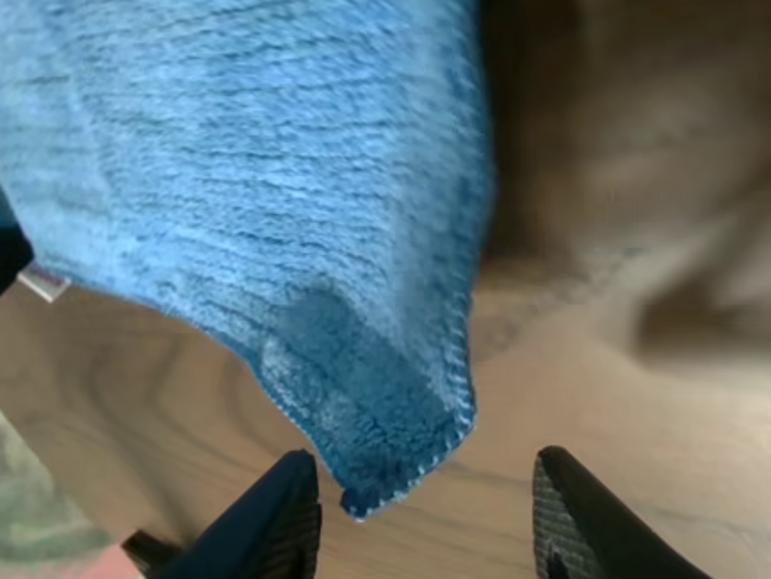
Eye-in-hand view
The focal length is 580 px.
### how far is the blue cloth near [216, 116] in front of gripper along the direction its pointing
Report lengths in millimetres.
66 millimetres

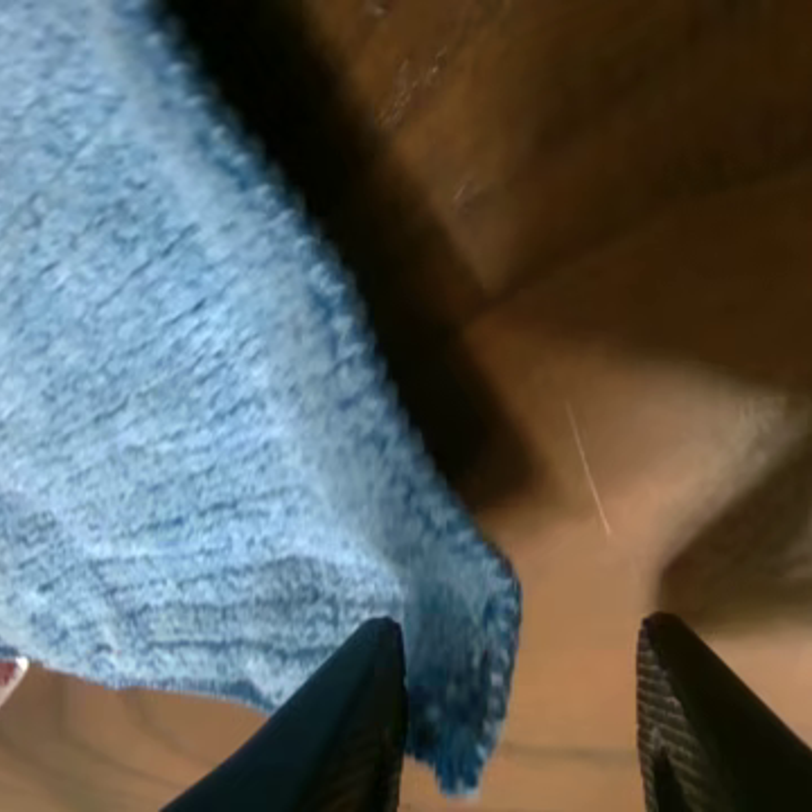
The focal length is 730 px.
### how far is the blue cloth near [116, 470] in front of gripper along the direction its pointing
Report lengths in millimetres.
54 millimetres

